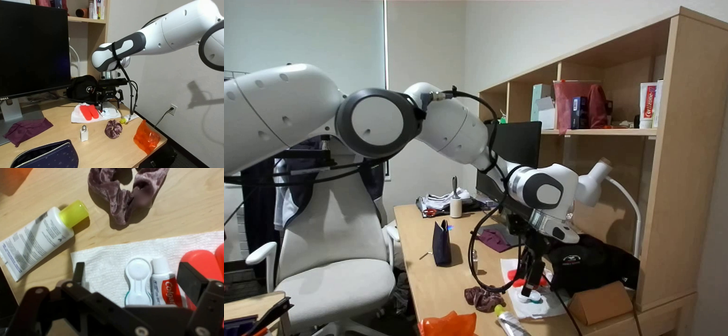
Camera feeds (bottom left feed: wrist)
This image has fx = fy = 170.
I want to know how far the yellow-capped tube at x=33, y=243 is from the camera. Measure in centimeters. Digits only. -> 19.1
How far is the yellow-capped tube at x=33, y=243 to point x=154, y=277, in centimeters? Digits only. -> 14.3
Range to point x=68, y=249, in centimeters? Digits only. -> 21.1
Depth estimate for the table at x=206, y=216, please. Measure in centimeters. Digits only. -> 20.7
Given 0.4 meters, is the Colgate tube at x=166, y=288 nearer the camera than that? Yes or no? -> Yes.
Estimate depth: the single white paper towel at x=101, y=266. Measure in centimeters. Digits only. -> 21.0
